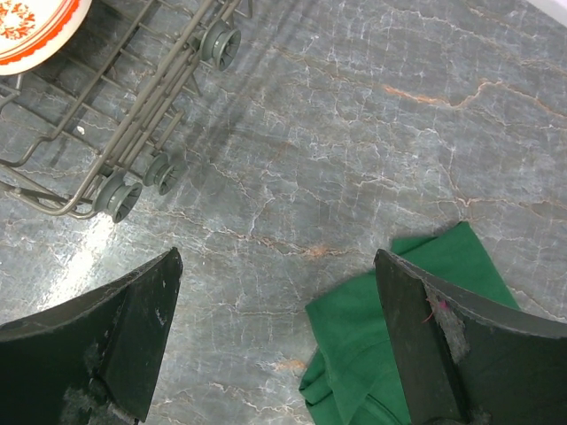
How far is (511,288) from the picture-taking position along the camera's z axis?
32.5cm

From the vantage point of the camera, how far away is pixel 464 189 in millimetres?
329

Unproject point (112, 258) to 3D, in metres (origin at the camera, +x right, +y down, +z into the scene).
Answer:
(-0.142, 0.039, 0.291)

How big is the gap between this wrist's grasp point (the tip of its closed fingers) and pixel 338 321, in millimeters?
159

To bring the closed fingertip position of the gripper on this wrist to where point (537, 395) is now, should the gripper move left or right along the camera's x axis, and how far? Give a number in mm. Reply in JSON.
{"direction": "right", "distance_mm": 46}

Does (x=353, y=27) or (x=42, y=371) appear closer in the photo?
(x=42, y=371)

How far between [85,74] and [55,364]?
1.004ft

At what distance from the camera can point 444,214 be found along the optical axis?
1.065 ft

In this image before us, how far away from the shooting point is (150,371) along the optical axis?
116mm

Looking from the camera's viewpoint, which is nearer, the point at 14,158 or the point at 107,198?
the point at 107,198

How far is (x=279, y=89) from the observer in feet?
1.043

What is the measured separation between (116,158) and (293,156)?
0.497 ft

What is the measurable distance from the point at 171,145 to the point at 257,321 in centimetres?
17.1

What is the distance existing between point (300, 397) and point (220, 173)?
0.208 metres

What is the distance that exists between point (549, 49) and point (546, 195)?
151 millimetres

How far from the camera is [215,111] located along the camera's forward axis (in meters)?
0.310

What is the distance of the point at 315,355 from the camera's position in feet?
0.978

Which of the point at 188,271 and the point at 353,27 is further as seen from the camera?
the point at 353,27

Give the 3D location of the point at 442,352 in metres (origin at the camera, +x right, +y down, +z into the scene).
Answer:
(0.042, 0.037, 0.090)

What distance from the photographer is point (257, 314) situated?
0.300 metres

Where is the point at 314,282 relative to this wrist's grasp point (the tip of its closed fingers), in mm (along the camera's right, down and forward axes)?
(30, 41, 158)

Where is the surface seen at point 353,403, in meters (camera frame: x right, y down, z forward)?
(0.055, 0.146, 0.264)

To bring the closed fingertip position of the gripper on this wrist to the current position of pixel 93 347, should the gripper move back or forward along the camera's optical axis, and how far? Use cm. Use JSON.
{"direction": "back", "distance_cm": 6.8}

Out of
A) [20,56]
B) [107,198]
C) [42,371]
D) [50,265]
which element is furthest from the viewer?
[50,265]

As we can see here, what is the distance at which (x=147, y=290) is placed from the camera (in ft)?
0.374

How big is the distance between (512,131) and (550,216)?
0.091 metres

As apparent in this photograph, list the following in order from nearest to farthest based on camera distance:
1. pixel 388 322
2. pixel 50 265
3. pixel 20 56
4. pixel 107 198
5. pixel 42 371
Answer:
1. pixel 42 371
2. pixel 388 322
3. pixel 107 198
4. pixel 20 56
5. pixel 50 265
